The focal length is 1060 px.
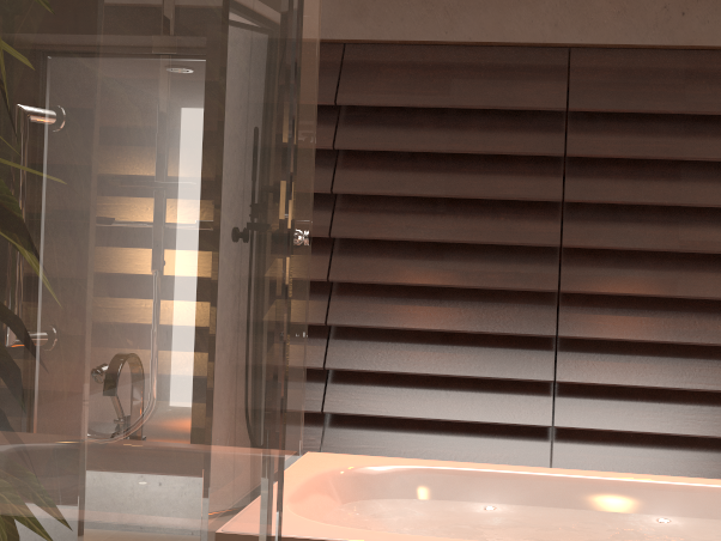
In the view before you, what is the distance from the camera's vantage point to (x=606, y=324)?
439 cm

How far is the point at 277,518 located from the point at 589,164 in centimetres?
406

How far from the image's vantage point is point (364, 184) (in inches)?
179

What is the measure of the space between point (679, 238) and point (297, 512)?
247cm

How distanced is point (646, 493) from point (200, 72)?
2.60 meters

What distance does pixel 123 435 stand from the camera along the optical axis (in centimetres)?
35

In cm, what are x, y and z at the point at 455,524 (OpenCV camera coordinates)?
(23, 62, 259)

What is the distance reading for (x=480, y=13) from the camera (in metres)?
4.52

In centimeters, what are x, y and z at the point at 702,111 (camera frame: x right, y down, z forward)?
(140, -65, 429)

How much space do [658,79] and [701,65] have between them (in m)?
0.20

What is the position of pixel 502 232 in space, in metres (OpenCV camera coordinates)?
(0.60, -0.16, 4.45)

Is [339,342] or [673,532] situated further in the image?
[339,342]

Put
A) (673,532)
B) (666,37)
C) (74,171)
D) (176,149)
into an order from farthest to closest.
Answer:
(666,37), (673,532), (176,149), (74,171)

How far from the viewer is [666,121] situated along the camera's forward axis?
4400mm

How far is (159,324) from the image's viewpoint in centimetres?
38

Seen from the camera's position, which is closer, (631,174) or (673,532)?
(673,532)

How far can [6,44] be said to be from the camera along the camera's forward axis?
0.26 m

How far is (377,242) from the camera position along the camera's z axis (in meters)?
4.61

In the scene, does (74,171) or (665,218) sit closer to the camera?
(74,171)

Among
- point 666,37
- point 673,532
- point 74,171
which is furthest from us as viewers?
point 666,37

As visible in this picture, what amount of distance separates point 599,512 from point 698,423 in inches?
68.4

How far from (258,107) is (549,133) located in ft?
13.4

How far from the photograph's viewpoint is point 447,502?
283cm
